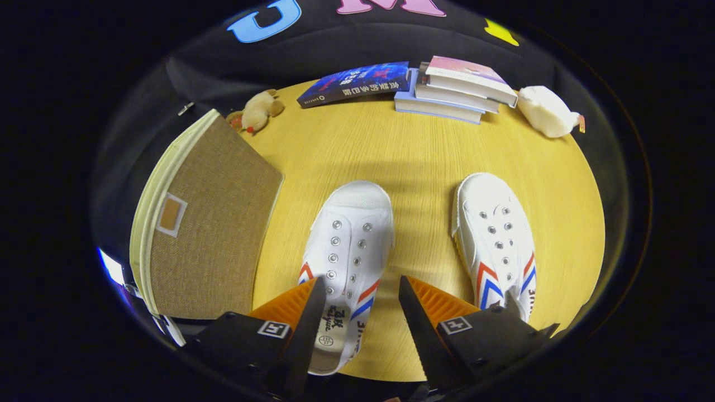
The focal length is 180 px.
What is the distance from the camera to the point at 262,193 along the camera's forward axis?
0.242 m

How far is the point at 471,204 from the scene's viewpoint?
0.166m

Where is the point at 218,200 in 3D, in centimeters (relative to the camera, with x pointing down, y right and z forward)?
(-1.0, -16.6, 16.4)

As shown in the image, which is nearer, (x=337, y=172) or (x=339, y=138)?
(x=337, y=172)

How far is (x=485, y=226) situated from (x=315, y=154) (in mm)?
283

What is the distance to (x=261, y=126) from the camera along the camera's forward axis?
15.08 inches

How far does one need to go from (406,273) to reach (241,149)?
26.7 centimetres

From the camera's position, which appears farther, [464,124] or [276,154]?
[276,154]

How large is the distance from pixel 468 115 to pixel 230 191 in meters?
0.397

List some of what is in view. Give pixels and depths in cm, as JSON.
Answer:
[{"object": "closed storage box", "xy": [209, 223], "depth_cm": 15.1}]

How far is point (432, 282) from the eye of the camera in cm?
17.9

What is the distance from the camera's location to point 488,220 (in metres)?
0.153

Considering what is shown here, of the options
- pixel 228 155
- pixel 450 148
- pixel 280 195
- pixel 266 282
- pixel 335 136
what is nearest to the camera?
pixel 228 155

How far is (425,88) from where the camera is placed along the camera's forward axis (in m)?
0.238

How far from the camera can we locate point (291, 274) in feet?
0.716

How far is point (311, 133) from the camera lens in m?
0.333

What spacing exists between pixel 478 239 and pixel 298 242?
0.219 metres

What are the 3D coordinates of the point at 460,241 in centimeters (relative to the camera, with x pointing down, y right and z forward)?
(4.0, 10.2, 16.9)
